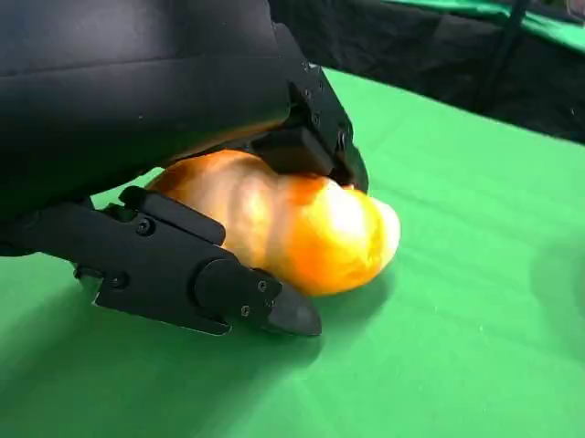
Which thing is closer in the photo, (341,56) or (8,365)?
(8,365)

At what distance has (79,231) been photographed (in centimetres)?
7.2

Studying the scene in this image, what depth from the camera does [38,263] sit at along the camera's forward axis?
0.151m

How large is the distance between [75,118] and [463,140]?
38.9cm

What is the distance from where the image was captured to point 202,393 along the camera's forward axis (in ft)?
0.378

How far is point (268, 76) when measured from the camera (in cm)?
8.4

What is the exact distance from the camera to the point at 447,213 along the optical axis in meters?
0.239

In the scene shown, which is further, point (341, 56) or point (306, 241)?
point (341, 56)

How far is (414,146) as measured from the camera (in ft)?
1.117

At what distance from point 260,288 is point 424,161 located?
9.87 inches

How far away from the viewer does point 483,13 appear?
0.724m

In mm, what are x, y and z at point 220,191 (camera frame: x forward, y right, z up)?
(124, -26, 10)

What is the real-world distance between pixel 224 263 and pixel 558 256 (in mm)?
213

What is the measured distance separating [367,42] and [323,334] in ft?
2.832

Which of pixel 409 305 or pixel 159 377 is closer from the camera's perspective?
pixel 159 377

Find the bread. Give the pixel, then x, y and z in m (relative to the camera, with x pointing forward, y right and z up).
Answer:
[306, 228], at (0.126, 0.003, -0.003)

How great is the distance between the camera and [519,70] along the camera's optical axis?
28.32 inches

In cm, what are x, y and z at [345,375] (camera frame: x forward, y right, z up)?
(12.8, 1.7, -5.6)
